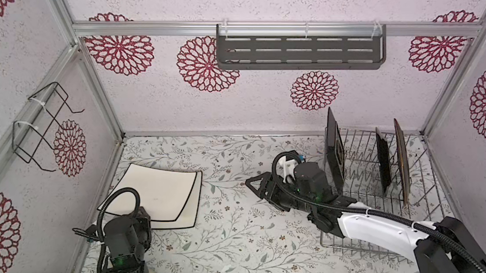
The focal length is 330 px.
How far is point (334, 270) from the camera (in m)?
0.91
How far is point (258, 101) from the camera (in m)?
1.17
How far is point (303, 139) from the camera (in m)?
1.22
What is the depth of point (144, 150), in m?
1.19
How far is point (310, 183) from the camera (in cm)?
68.2
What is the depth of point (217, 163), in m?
1.15
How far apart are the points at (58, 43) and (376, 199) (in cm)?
103.7
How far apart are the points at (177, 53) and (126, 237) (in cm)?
61.2
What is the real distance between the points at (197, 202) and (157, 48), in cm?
49.5
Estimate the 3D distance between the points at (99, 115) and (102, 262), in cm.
65.6
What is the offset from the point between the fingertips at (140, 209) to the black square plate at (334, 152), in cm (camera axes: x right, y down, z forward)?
54.2, -15.7, 2.8
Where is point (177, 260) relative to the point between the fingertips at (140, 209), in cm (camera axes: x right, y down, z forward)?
9.4, 15.1, 3.2
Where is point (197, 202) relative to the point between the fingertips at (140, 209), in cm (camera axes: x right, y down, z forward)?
13.3, -0.2, 13.5
